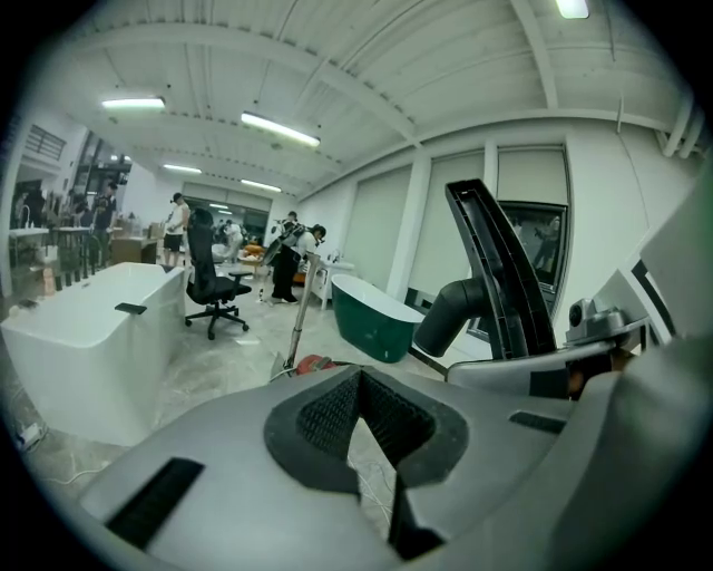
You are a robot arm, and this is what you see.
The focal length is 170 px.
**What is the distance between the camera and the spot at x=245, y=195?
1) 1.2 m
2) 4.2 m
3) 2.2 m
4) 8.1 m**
2

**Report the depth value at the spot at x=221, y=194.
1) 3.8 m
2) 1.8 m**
1

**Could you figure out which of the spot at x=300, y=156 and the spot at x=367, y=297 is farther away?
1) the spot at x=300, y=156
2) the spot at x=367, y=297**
1

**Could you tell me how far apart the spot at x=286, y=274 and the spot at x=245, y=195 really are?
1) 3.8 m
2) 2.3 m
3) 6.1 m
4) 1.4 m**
1

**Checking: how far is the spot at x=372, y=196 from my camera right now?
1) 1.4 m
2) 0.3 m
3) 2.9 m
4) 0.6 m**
3

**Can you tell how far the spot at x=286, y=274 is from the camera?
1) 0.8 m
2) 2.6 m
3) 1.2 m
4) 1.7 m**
2

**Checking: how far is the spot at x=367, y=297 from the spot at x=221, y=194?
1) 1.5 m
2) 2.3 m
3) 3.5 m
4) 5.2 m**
4

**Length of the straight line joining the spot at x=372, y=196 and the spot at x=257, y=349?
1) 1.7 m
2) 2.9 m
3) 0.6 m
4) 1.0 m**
2

